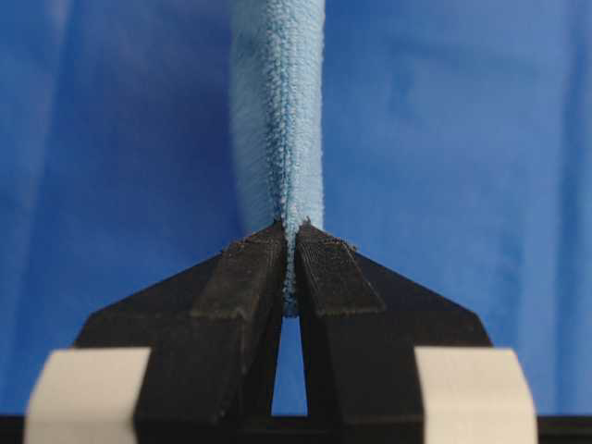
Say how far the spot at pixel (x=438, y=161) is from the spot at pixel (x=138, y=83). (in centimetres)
16.4 centimetres
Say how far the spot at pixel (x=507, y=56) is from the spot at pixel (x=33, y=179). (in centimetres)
25.9 centimetres
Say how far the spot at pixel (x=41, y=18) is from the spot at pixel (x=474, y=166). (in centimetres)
24.5 centimetres
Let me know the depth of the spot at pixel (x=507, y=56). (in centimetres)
31.6 centimetres
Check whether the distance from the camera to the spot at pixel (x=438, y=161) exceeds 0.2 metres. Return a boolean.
true
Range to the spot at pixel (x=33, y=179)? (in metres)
0.304 metres
